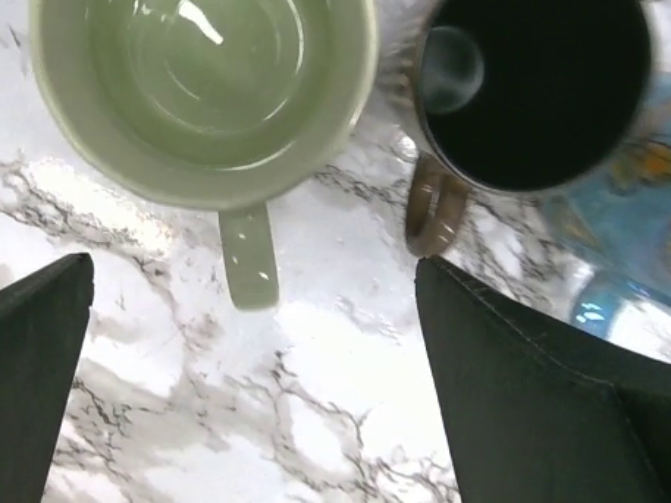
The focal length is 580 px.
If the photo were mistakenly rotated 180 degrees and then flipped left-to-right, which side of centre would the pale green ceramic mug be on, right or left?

Left.

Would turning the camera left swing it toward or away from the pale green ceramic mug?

Toward.

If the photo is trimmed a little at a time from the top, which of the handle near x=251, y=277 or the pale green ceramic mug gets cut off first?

The pale green ceramic mug.

